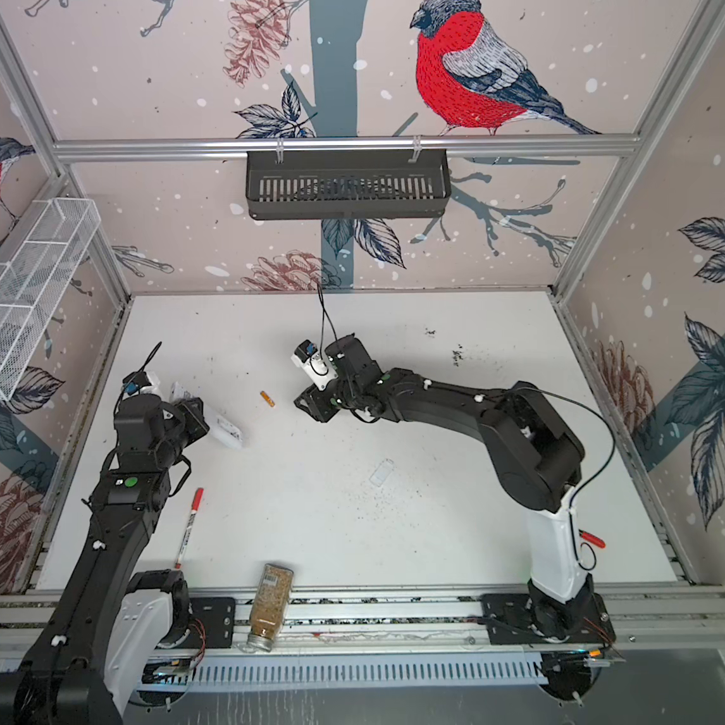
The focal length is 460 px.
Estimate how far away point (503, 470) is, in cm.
55.1
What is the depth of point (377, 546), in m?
0.84
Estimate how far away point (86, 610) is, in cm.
45.0
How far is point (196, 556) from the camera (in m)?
0.82
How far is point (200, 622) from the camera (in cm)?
74.1
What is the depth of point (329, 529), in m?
0.85
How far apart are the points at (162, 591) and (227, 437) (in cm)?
28.7
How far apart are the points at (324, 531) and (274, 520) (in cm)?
9.7
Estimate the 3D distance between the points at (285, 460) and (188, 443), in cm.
24.5
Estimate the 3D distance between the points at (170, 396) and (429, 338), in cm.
64.4
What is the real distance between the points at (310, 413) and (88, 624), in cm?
51.4
